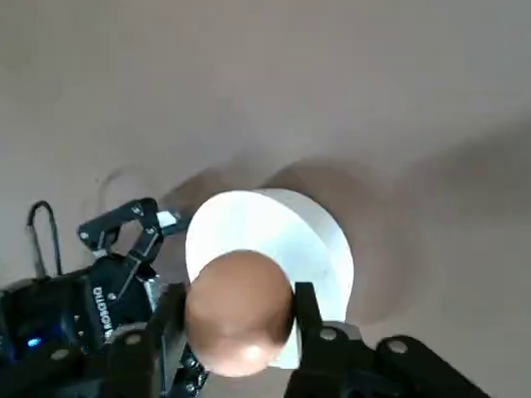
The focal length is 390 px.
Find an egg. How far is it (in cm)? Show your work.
Pixel: (239, 296)
Edges: (238, 251), (238, 376)
Size in pixels = 376 − 251 = 125 px
Actual size ≈ 4.2 cm
Distance = focal length × actual size ÷ size in pixels = 390 × 4.2 ÷ 125 = 13.1 cm
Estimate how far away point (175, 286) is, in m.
0.143
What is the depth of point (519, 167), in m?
0.187
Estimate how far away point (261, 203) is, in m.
0.222
